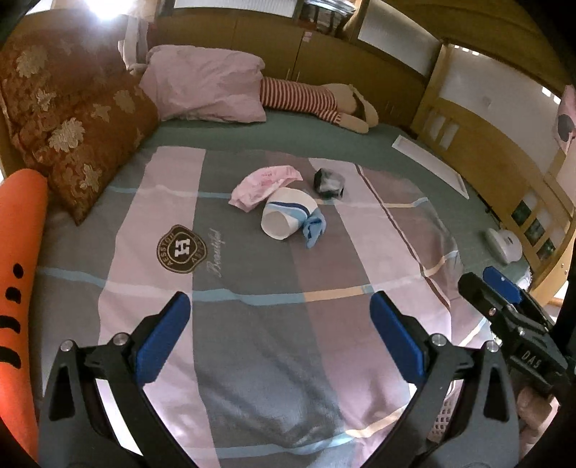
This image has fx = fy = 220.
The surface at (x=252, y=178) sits 37.6 cm from the camera.
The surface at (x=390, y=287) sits 33.4 cm from the camera.
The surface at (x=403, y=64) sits 103.4 cm from the camera.
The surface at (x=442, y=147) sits 116.2 cm from the camera.
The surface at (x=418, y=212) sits 52.7 cm from the camera.
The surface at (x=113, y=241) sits 27.2 cm from the camera.
